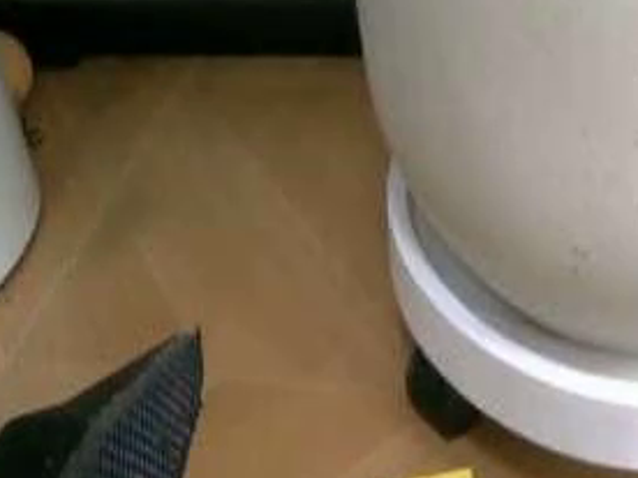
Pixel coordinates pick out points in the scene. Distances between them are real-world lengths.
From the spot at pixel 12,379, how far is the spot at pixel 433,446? About 41.7 cm.
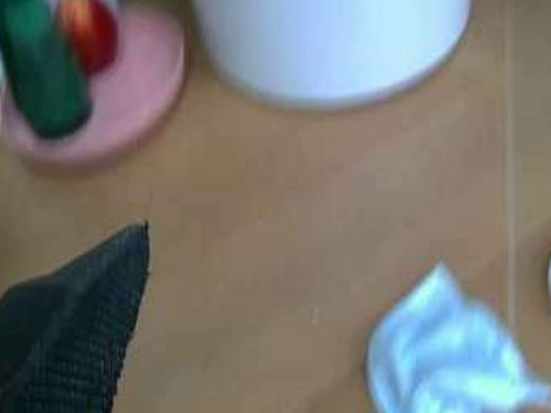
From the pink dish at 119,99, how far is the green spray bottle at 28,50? About 11.2 cm.
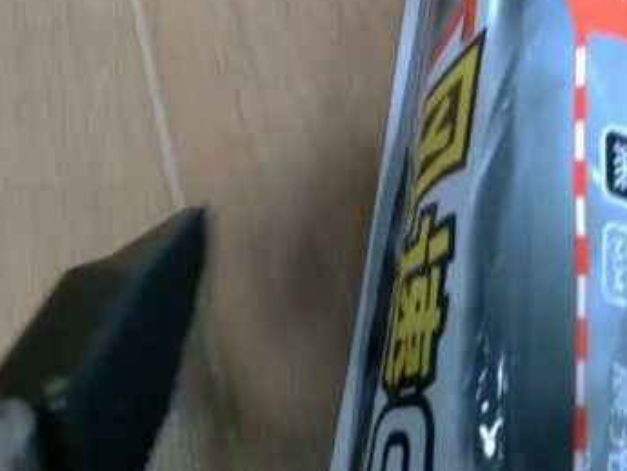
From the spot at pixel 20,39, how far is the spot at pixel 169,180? About 8.9 cm.
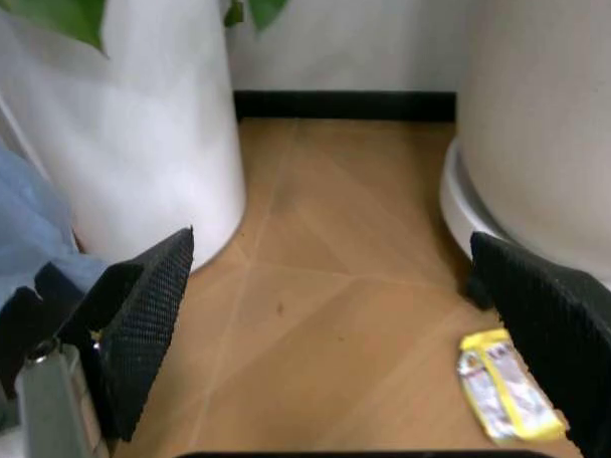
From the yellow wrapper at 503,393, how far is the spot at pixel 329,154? About 57.6 cm.
